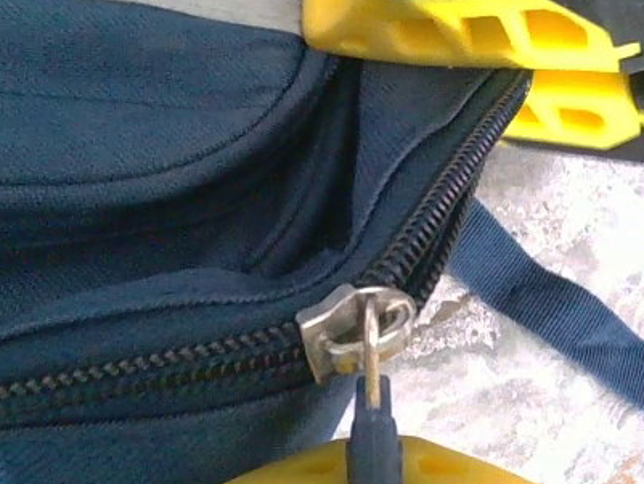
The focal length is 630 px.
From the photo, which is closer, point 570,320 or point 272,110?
point 272,110

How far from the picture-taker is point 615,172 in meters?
0.244

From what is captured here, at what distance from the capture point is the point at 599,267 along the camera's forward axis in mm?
228

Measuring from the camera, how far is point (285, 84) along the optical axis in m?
0.109

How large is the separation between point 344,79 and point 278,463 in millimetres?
66

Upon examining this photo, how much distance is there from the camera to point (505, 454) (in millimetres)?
196

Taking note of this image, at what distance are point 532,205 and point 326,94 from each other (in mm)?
141

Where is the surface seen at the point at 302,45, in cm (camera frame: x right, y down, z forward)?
(-0.3, -3.4, 10.9)

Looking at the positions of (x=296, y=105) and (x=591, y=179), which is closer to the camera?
(x=296, y=105)

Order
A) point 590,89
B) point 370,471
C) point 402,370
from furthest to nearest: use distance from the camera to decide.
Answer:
point 402,370 → point 590,89 → point 370,471

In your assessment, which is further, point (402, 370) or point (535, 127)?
point (402, 370)

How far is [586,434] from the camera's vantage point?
0.204 meters

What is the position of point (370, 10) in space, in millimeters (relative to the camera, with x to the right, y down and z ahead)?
(7, -33, 89)

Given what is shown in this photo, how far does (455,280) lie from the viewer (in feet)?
0.702

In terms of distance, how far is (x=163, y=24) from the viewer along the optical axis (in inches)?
4.19

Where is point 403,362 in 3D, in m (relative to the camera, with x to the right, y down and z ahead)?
(0.026, 0.038, 0.200)

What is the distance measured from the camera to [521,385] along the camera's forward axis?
206 mm

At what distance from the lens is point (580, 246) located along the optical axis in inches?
9.01

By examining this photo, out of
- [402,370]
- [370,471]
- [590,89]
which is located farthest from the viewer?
[402,370]

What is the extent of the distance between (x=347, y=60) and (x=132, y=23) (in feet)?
0.121

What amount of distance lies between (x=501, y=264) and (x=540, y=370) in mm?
38

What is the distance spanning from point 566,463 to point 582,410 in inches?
0.74
